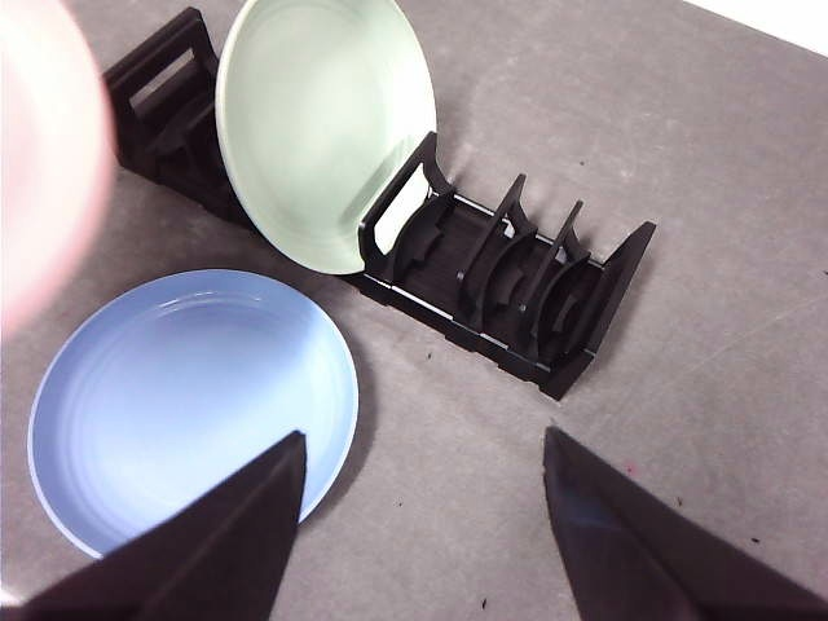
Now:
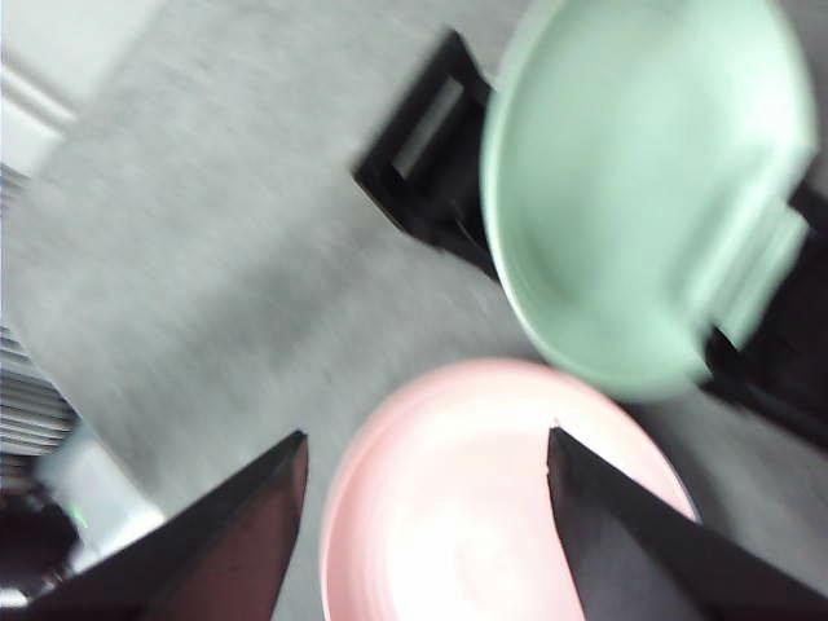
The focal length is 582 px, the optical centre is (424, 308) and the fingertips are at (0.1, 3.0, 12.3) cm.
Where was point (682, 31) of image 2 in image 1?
[360, 38]
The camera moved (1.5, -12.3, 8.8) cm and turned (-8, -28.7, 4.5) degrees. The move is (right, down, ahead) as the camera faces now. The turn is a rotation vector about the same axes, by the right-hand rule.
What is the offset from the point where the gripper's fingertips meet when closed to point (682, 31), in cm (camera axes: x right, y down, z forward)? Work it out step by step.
Match in image 1: (360, 38)
Lens distortion: small
Corrected for the turn = (360, 38) rotated by (8, 28.7, -4.5) degrees = (643, -98)
Shift in y = -98 - 31 = -129 px
Pixels from centre = -98 - 308 = -406 px
Depth = (focal length * move down - pixels from centre * move ahead) / shift = (582 * (-12.3) - (-406) * 8.8) / (-129) = (-7158.6 - (-3572.8)) / (-129) = -3585.8 / (-129) = 27.8 cm
Right of the camera = (x - centre x) * depth / focal length = (682 - 424) * 27.8 / 582 = 12.3 cm
Down from the camera = (y - centre y) * depth / focal length = (31 - 308) * 27.8 / 582 = -13.2 cm
Offset = (right, down, depth) - fingertips = (12.3, -13.2, 27.8) - (0.1, 3.0, 12.3) = (12.2, -16.2, 15.5) cm
Between the fingers? no
